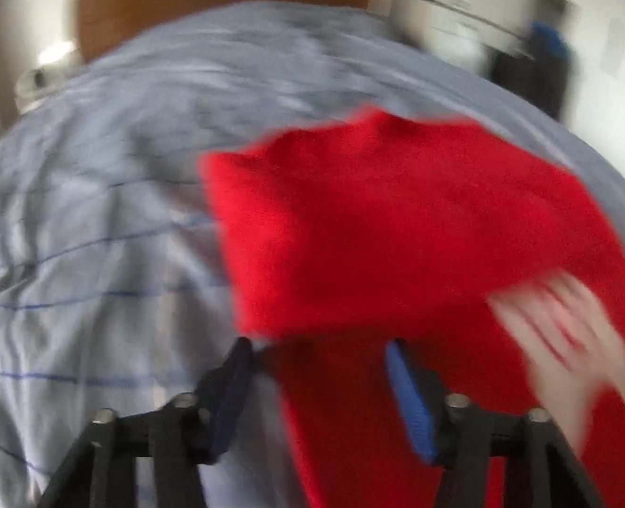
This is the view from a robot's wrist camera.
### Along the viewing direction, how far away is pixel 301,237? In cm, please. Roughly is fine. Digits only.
14

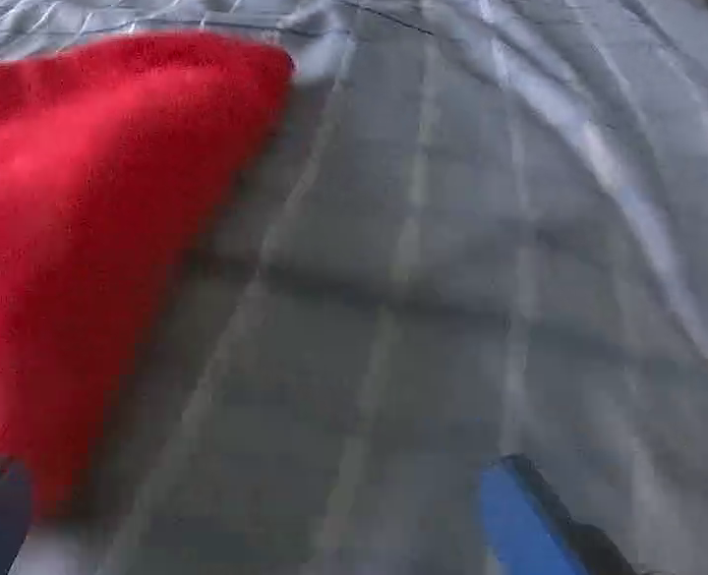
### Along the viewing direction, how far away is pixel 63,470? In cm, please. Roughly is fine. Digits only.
14

